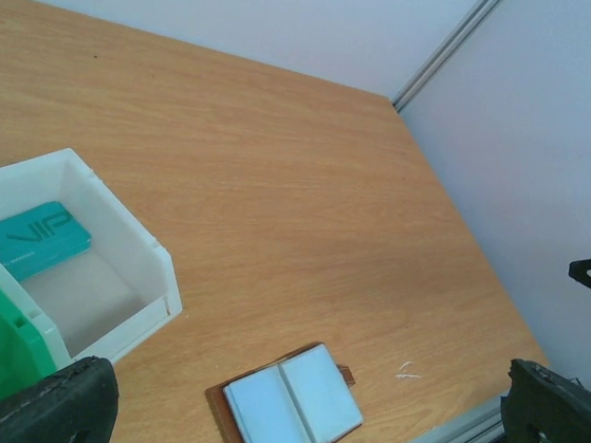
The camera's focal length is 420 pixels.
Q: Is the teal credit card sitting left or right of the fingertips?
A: left
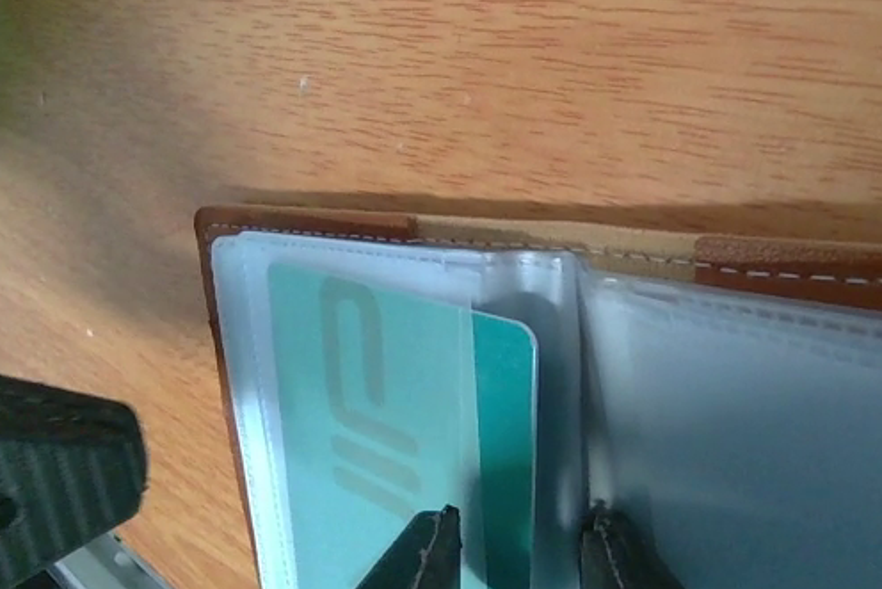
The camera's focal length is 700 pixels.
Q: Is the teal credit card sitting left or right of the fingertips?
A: left
